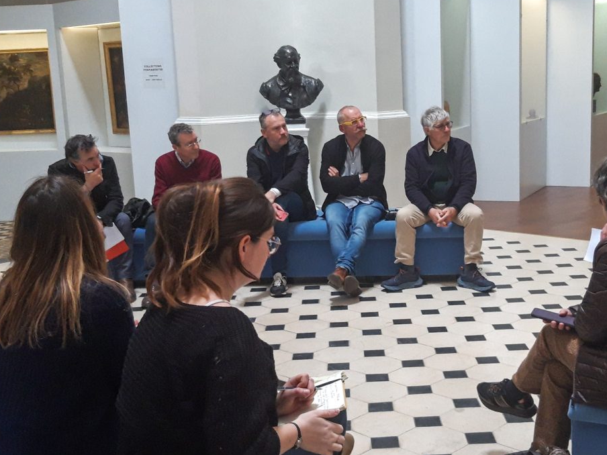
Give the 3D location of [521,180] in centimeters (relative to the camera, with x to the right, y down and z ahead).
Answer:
(309, -67, 1060)

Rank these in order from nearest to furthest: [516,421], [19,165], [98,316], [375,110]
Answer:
1. [98,316]
2. [516,421]
3. [375,110]
4. [19,165]

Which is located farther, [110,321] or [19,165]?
[19,165]

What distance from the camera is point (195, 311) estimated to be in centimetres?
191

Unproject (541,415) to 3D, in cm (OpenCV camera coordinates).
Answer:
(101, 80, 317)

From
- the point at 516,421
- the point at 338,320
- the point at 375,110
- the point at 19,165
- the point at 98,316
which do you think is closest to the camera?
the point at 98,316

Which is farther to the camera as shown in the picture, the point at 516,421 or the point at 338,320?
the point at 338,320

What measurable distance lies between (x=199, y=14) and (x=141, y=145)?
69.8 inches

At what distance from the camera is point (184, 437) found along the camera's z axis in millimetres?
1915

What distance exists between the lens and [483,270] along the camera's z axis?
269 inches

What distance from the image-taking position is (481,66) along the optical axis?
10422 millimetres

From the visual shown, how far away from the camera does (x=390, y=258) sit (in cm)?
656

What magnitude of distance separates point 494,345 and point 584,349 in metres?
2.17

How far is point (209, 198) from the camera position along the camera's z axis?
6.54 ft

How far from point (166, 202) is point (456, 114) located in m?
9.15

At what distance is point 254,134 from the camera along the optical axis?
9.27 meters

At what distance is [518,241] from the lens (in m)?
7.98

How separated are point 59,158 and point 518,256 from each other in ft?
21.4

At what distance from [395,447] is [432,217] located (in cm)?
297

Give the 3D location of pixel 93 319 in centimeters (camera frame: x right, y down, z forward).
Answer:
(-59, 26, 215)

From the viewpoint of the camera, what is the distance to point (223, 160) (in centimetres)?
917

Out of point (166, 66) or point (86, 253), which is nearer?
point (86, 253)

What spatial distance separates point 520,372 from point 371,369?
1.42 meters
